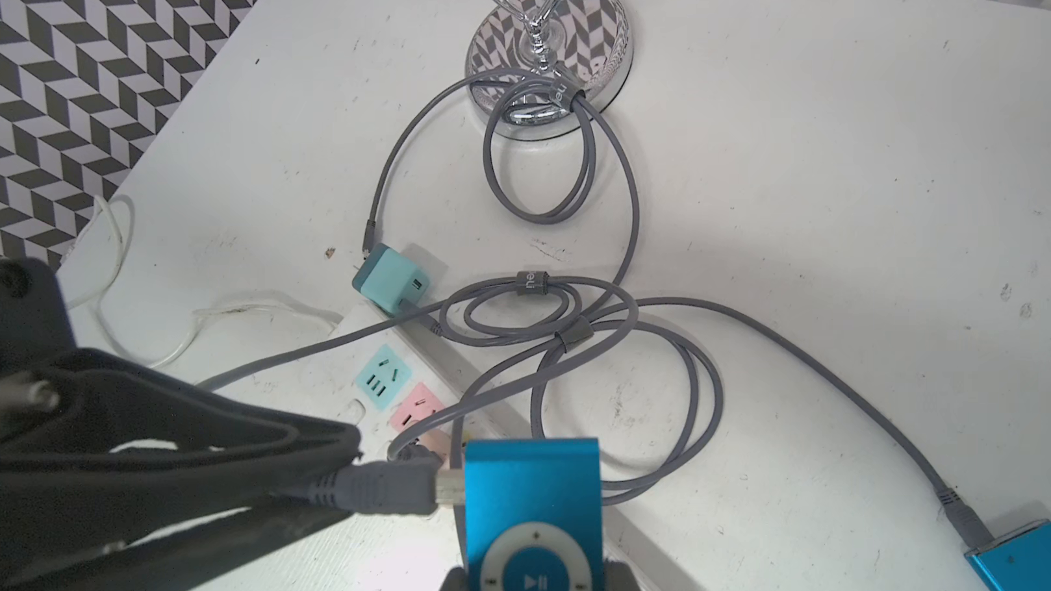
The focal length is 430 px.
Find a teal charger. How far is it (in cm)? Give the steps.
Pixel: (393, 278)
Endpoints: (364, 260), (419, 303)
Size in pixels = sqrt((419 - 364)^2 + (303 - 260)^2) = 70 px
Real size ≈ 5.3 cm
Distance from the camera = focal length * real size / size in pixels = 430 * 5.3 / 70 = 32.6 cm
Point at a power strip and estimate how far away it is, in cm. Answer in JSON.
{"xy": [369, 365], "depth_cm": 31.5}
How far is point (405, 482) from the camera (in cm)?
9.5
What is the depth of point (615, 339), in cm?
29.2
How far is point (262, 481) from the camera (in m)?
0.089
